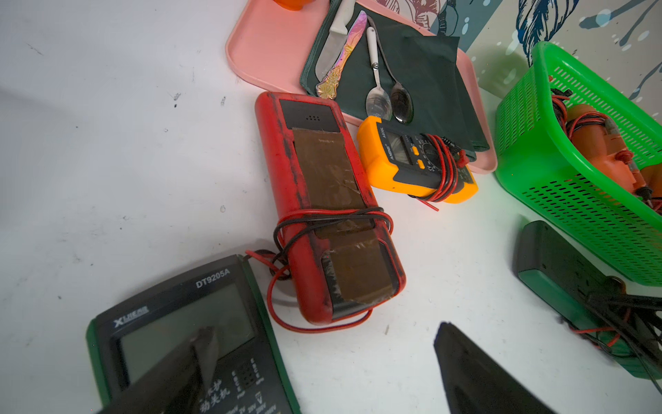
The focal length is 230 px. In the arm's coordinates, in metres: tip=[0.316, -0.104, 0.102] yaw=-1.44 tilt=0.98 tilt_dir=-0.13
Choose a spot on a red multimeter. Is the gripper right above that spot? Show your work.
Red multimeter: at (322, 200)
Going straight down, the gripper lands at: (291, 331)
Gap right in the image ≈ 0.015 m
Gap up in the image ≈ 0.083 m
Image right, in the arm's axes = (cos(yaw), sin(yaw)) = (cos(-1.44), sin(-1.44)) = (0.130, -0.991)
Image up, in the arm's axes = (-sin(yaw), cos(yaw)) = (0.991, 0.130)
Move = gap right · image right + gap up · image up = 0.015 · (0.130, -0.991) + 0.083 · (0.991, 0.130) = (0.084, -0.004) m
Target = tip + move = (0.316, -0.104) + (0.084, -0.004) = (0.400, -0.108) m
Length of the move = √(0.084² + (-0.004)²) = 0.084 m
Lined up (within 0.02 m)? 0.084 ≥ 0.02, so no
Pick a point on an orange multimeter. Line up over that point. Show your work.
Orange multimeter: at (411, 158)
Going straight down, the gripper lands at: (291, 331)
Gap right in the image ≈ 0.105 m
Gap up in the image ≈ 0.140 m
Image right, in the arm's axes = (cos(yaw), sin(yaw)) = (cos(-1.44), sin(-1.44)) = (0.130, -0.991)
Image up, in the arm's axes = (-sin(yaw), cos(yaw)) = (0.991, 0.130)
Move = gap right · image right + gap up · image up = 0.105 · (0.130, -0.991) + 0.140 · (0.991, 0.130) = (0.152, -0.086) m
Target = tip + move = (0.316, -0.104) + (0.152, -0.086) = (0.468, -0.190) m
Length of the move = √(0.152² + (-0.086)²) = 0.175 m
Lined up already (within 0.02 m)? 0.175 ≥ 0.02, so no
